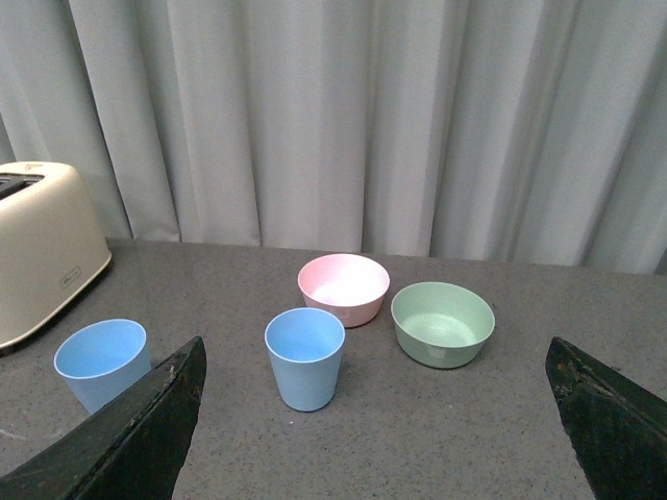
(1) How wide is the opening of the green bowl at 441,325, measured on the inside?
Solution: 0.116 m
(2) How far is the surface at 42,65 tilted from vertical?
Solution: 5°
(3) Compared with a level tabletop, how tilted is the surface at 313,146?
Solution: 87°
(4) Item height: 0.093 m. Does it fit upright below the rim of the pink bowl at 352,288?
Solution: no
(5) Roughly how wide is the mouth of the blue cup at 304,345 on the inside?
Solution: 0.072 m
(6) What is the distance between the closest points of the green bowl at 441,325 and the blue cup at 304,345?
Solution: 0.075 m
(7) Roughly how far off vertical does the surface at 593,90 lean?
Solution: 0°
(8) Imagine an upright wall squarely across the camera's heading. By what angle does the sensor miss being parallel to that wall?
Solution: 30°
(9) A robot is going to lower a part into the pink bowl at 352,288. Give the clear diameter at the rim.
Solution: 0.116 m
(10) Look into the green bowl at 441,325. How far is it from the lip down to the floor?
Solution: 0.047 m
